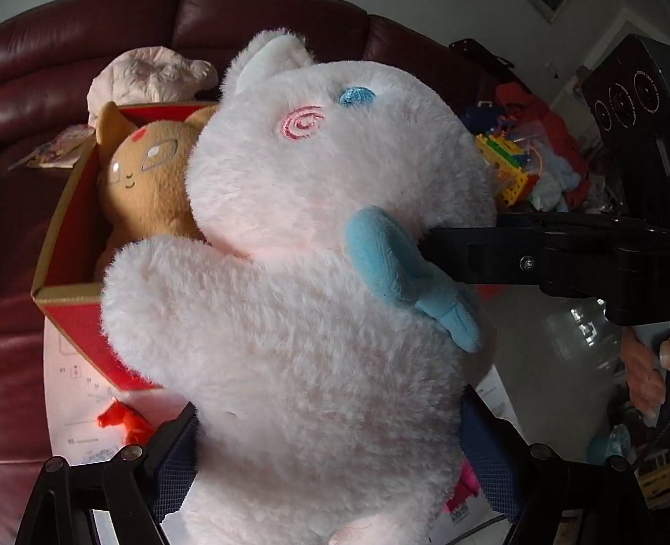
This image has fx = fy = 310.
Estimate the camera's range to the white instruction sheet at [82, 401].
About 26.7 centimetres.

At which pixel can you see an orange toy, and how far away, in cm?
[123, 419], 26.0 centimetres

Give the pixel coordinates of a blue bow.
[405, 275]

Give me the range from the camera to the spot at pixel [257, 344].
About 7.8 centimetres.

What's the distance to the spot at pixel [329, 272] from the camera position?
About 8.5 centimetres.

